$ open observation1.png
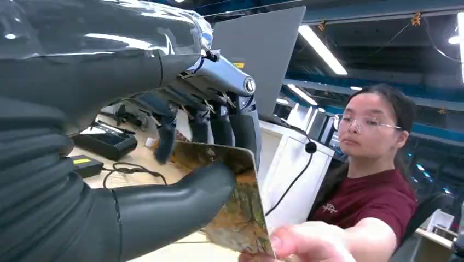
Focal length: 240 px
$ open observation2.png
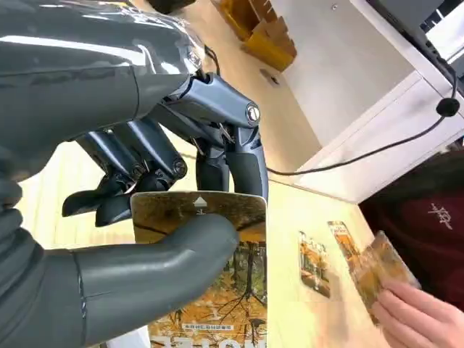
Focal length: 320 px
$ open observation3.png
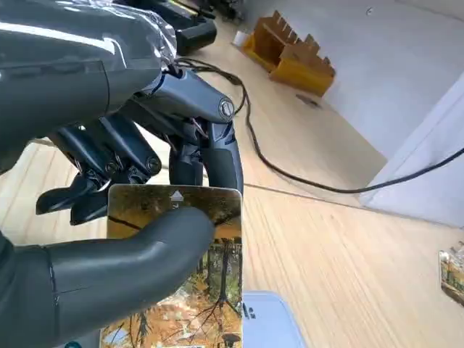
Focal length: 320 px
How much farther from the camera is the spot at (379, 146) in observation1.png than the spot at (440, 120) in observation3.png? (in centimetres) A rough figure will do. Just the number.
29
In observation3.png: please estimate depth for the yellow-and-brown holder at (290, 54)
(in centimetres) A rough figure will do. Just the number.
67
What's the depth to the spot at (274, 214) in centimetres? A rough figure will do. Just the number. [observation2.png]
43
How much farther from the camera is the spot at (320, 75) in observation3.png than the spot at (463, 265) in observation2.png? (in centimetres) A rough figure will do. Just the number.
19
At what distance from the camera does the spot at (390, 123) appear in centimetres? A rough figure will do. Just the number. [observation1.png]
61
